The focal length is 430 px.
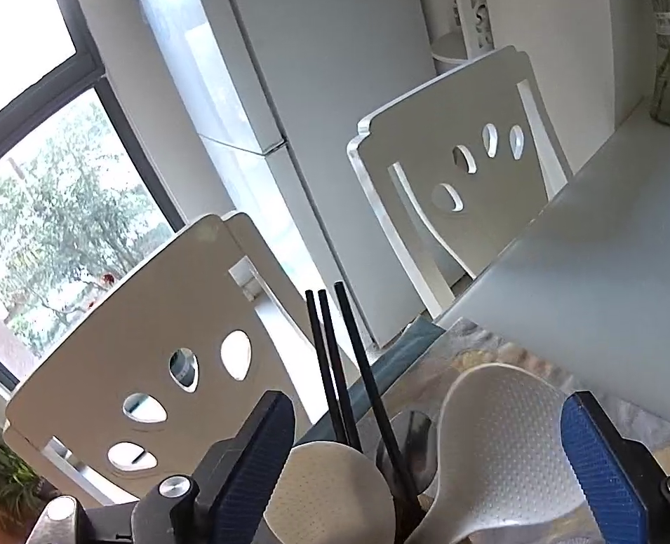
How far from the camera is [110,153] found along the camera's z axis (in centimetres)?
137.9

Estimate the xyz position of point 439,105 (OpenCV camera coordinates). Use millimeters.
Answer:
(126, -213, 510)

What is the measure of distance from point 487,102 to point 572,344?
37.2 centimetres

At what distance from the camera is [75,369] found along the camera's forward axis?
366 millimetres

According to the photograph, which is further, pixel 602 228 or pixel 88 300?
pixel 88 300

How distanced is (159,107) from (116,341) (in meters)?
1.14

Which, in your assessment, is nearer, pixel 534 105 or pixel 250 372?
pixel 250 372

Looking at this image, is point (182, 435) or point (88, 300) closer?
point (182, 435)

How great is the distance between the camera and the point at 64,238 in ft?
4.76

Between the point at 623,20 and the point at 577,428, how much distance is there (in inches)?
28.13

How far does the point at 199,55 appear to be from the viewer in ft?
2.81

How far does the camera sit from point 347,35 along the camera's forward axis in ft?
2.79

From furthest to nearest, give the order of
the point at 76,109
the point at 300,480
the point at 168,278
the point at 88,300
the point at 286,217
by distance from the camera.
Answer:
the point at 88,300 > the point at 76,109 > the point at 286,217 > the point at 168,278 > the point at 300,480

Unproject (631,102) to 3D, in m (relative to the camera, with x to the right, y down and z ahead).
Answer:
(0.513, -0.316, 0.599)

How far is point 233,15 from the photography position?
716 millimetres

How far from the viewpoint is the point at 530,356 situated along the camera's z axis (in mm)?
353

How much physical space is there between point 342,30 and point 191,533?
95.9 cm

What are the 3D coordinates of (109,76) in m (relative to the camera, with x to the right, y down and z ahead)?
(-0.761, -0.622, 1.168)

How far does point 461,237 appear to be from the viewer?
568 millimetres

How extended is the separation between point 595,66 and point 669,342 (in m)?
0.50

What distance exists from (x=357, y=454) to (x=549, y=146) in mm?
625

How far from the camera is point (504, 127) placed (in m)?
0.58

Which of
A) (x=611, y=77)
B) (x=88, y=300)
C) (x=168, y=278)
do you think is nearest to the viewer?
(x=168, y=278)
